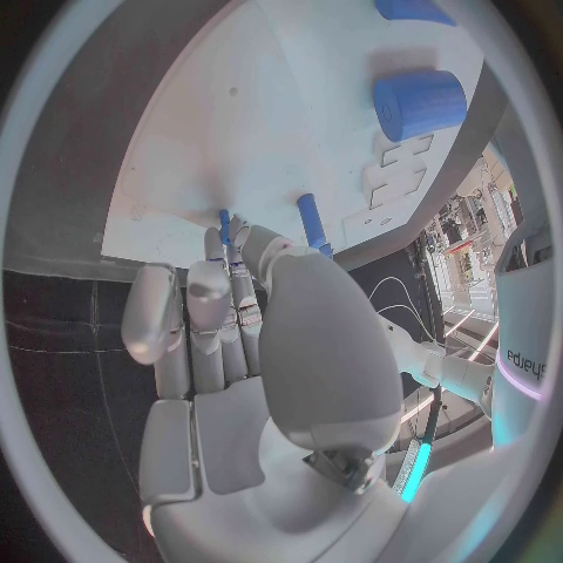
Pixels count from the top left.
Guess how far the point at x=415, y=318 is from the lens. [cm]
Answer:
56 centimeters.
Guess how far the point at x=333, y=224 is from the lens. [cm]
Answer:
22 centimeters.
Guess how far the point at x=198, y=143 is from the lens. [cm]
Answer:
8 centimeters.
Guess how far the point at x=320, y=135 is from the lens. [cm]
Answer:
9 centimeters.
